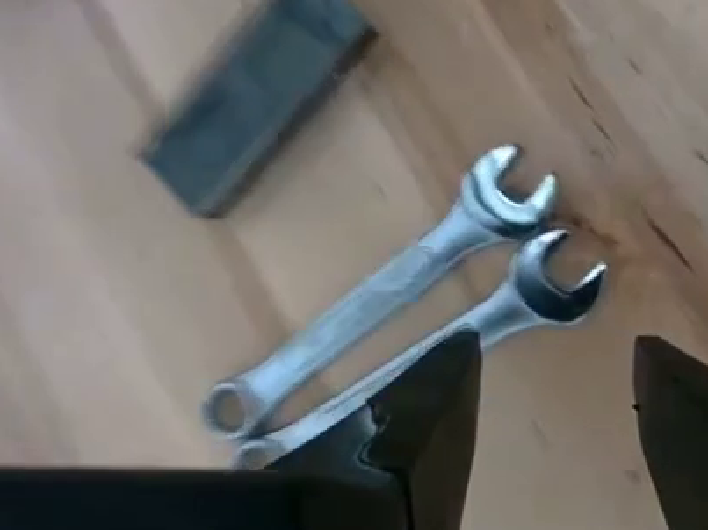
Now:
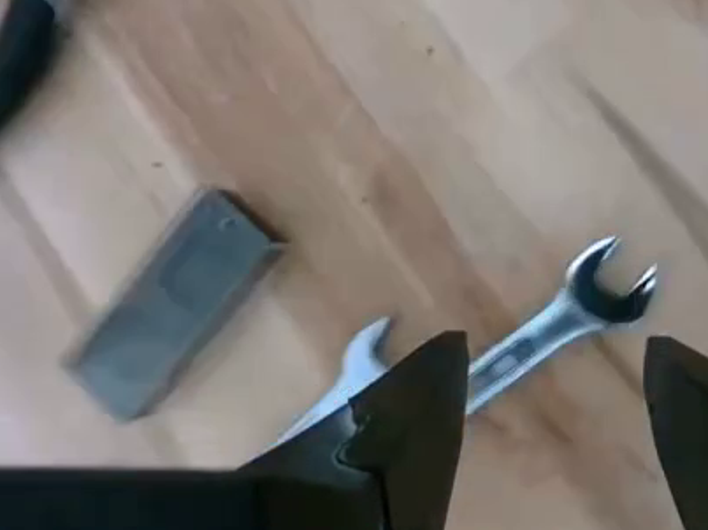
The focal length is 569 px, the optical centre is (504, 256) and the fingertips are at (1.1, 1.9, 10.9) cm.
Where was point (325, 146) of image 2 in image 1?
out of view
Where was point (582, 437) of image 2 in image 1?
[698, 253]
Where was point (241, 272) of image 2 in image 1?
[326, 66]
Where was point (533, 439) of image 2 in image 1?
[642, 253]
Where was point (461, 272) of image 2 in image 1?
[575, 71]
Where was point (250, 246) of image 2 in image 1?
[336, 36]
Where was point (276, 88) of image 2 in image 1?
out of view
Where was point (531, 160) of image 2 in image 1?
out of view
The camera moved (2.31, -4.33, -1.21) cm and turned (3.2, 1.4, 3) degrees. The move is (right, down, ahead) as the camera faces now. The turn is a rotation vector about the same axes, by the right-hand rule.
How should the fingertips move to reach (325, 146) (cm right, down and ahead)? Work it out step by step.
In image 1: out of view, so can't triangulate
Depth by eye ~ 15.8 cm
Right of the camera = (x - centre x) * depth / focal length = (325 - 504) * 15.8 / 569 = -5.0 cm
Down from the camera = (y - centre y) * depth / focal length = (146 - 256) * 15.8 / 569 = -3.1 cm
Offset = (right, down, depth) - fingertips = (-5.0, -3.1, 15.8) - (1.1, 1.9, 10.9) = (-6.1, -5.0, 4.9) cm
Between the fingers? no
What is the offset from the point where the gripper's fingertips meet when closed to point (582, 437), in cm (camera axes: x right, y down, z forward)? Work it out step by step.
In image 1: (698, 253)
Lens distortion: small
Without the rotation = (698, 253) rotated by (-3.2, -1.4, -3) degrees = (683, 275)
Shift in y = 275 - 437 = -162 px
Pixels from centre = 275 - 256 = 19 px
Depth = (focal length * move down - pixels from centre * move ahead) / shift = (569 * (-4.33) - 19 * (-1.21)) / (-162) = (-2463.77 - (-22.99)) / (-162) = -2440.78 / (-162) = 15.1 cm
Right of the camera = (x - centre x) * depth / focal length = (582 - 504) * 15.1 / 569 = 2.1 cm
Down from the camera = (y - centre y) * depth / focal length = (437 - 256) * 15.1 / 569 = 4.8 cm
Offset = (right, down, depth) - fingertips = (2.1, 4.8, 15.1) - (1.1, 1.9, 10.9) = (1.0, 2.9, 4.2) cm
Between the fingers? no
